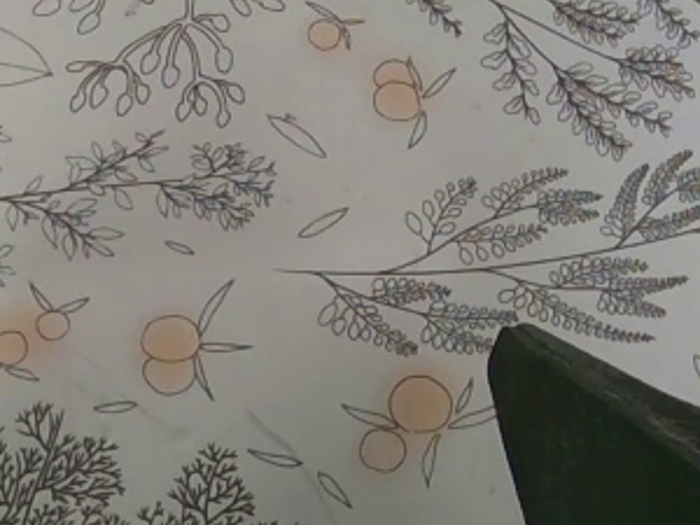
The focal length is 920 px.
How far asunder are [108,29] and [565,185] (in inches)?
3.84

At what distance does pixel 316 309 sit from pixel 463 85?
0.183ft

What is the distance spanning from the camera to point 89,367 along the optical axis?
0.551 ft

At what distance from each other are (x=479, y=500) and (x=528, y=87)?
0.082 metres

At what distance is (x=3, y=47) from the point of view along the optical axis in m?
0.179

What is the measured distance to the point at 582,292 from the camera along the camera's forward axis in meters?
0.184

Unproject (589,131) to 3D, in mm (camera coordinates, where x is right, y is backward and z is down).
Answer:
(47, -192, -26)

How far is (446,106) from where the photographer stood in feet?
0.621

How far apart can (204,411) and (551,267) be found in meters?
0.072

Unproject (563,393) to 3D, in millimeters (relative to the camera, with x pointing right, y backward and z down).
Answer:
(27, -125, 17)

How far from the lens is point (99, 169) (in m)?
0.177

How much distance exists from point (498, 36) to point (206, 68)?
0.061 m

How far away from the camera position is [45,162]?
0.576 feet

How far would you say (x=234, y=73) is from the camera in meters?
0.185

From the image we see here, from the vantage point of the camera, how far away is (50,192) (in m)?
0.174

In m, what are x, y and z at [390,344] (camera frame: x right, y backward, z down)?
(0.007, -0.177, 0.015)

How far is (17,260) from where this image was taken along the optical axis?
170 mm

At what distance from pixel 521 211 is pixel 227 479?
77 mm
